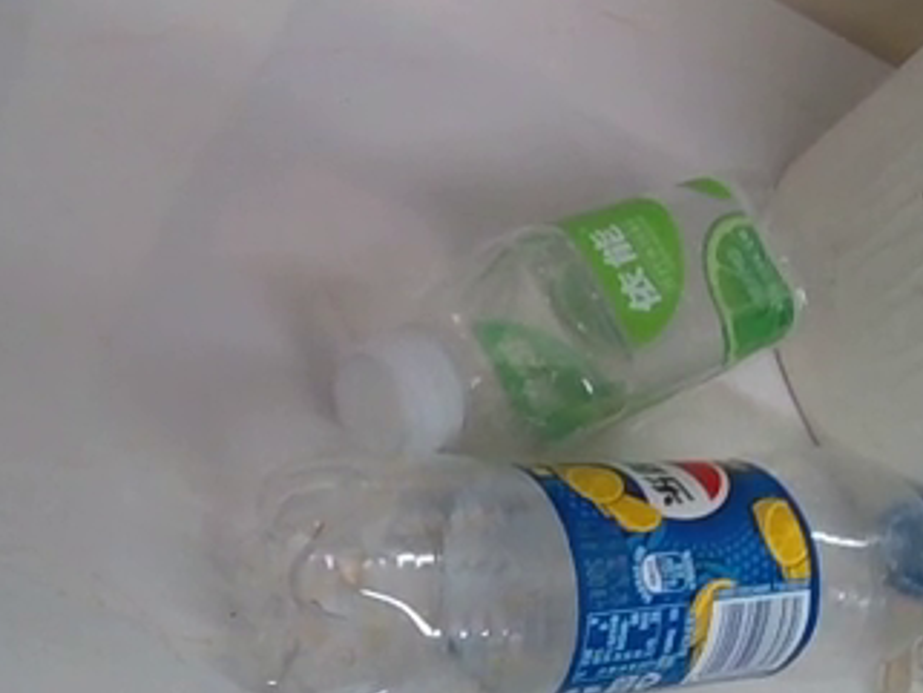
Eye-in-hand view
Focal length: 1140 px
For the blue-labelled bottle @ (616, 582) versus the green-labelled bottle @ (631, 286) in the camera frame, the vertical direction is down.
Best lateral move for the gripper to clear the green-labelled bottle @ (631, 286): left.
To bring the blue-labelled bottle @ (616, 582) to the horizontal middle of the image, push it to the left.
